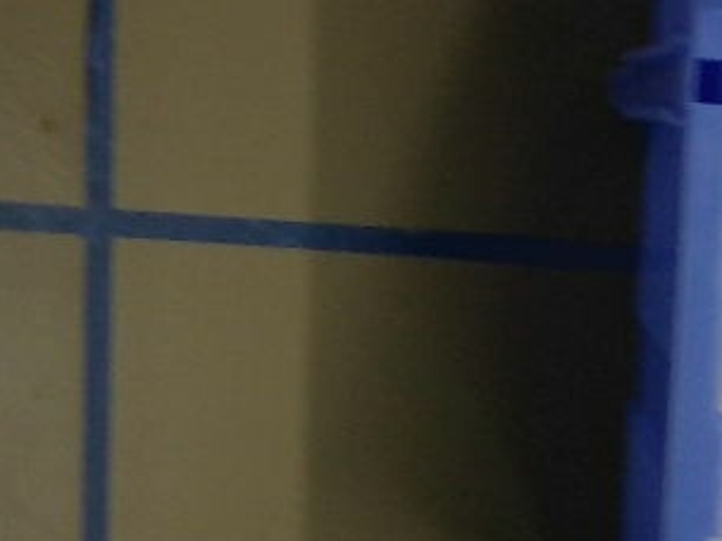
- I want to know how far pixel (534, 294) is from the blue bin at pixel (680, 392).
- 5.0 inches
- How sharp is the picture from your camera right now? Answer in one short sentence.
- The picture is rather blurry and grainy.
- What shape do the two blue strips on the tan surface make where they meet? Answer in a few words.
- A cross
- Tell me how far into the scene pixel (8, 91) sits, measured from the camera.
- 15.8 inches
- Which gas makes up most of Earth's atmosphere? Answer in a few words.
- Nitrogen
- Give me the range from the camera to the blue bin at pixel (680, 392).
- 10.8 inches
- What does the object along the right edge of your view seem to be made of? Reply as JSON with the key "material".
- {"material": "plastic"}
